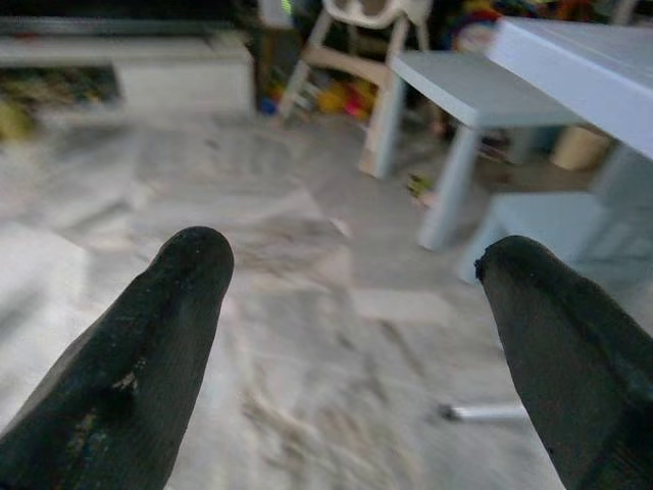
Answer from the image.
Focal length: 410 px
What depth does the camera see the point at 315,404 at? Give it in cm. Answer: around 90.7 cm
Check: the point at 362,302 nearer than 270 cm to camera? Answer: yes
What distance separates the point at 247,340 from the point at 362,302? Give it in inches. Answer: around 12.9 in
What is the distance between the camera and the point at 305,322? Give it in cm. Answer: around 107.4 cm
